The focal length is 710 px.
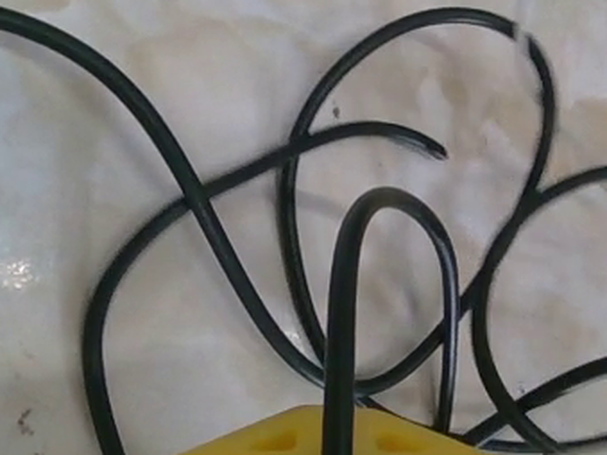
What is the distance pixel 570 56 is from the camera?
19.0 centimetres

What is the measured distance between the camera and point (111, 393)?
0.12 m

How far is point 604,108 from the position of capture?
19.9 centimetres

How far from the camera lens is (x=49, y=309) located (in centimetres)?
11.2

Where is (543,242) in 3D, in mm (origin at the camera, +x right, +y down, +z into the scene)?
(63, 4, 183)

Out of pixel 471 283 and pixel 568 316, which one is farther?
pixel 568 316

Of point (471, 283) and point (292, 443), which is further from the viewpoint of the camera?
point (471, 283)

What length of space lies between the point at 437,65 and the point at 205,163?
64 mm

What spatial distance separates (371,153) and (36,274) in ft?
0.23

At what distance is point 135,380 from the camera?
120mm

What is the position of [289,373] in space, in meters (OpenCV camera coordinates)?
(-0.003, 0.028, 0.138)

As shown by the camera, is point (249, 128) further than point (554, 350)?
No

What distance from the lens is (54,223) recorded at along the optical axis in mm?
112

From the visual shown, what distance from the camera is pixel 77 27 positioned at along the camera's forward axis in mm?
114

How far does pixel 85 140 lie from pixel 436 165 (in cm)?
8.0

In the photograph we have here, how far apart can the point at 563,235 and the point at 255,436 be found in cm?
13.1

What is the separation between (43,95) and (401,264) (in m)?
0.08

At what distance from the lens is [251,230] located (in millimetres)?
133

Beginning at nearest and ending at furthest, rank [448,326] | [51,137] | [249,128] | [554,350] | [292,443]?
[292,443], [51,137], [249,128], [448,326], [554,350]

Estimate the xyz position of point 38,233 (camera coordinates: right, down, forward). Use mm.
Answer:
(-41, 1, 111)

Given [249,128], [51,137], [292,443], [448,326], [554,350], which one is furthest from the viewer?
[554,350]

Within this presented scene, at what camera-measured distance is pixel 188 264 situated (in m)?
0.13
